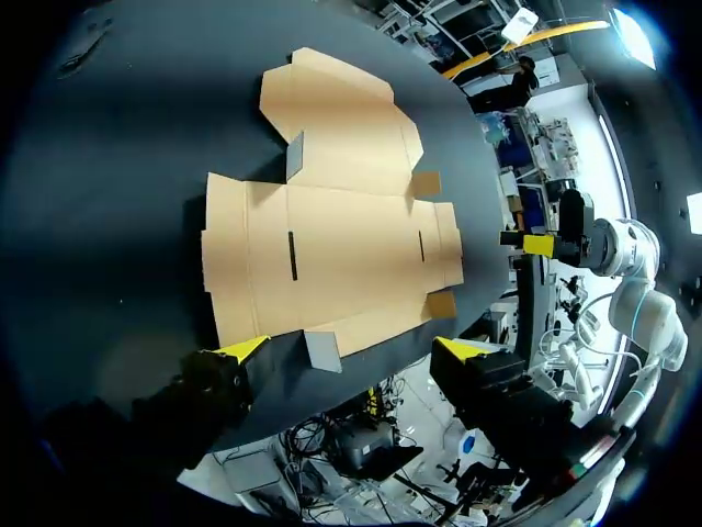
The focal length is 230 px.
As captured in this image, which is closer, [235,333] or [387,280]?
[235,333]

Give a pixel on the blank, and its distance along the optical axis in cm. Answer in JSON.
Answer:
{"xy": [329, 232], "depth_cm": 22.9}

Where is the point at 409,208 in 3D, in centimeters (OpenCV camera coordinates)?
(7.8, -6.9, 30.9)

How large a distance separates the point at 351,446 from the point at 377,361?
845 millimetres

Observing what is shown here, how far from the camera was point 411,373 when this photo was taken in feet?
4.753

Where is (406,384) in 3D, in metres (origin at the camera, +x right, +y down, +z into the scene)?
(0.370, 0.881, 1.404)

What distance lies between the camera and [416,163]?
332mm

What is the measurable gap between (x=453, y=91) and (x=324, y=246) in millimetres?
682

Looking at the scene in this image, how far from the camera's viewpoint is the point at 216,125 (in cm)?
16.3

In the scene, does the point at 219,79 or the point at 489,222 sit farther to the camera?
the point at 489,222

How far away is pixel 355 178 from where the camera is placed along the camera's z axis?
0.839ft

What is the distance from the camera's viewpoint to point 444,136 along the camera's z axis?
0.417 meters

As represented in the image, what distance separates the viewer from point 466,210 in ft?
1.417

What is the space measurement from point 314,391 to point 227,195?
0.661 ft

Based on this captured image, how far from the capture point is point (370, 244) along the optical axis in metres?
0.260

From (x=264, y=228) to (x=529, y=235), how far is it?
30.1 cm

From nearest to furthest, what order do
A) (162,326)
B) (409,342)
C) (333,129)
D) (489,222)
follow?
(162,326) < (333,129) < (409,342) < (489,222)

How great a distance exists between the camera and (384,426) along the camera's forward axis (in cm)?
86.6
